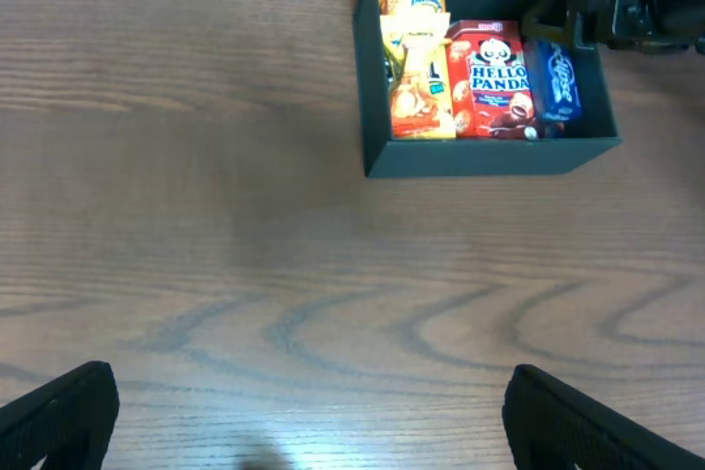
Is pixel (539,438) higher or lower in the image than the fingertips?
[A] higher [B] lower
B

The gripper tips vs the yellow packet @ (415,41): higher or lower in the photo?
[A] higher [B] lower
B

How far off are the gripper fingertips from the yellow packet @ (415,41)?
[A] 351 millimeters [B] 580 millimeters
A

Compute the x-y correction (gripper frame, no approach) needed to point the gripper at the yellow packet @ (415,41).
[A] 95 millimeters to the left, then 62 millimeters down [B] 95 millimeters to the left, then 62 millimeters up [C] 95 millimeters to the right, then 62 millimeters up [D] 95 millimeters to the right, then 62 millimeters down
C

